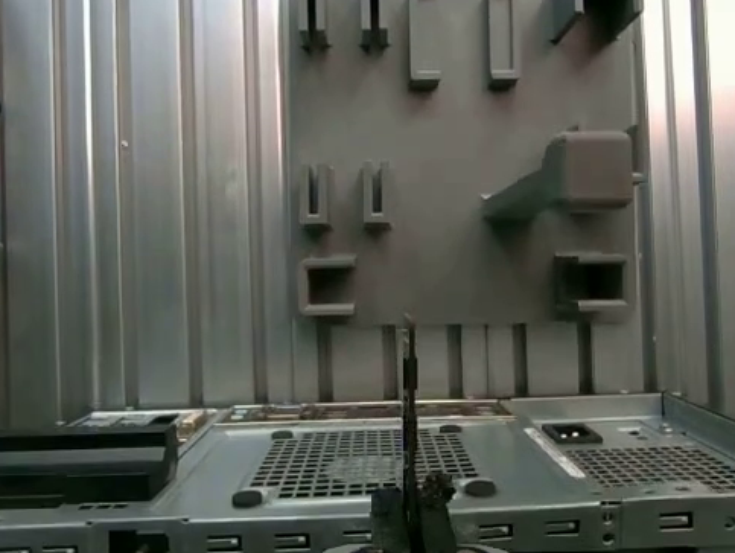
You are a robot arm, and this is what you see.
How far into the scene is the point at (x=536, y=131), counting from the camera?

0.358 m

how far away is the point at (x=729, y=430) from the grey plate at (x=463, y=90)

0.230 m

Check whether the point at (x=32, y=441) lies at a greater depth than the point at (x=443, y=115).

No

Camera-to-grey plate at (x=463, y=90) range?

0.358 m

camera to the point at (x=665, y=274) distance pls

0.365 m

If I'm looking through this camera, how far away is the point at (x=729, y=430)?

0.287 m

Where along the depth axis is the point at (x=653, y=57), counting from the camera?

0.364 m

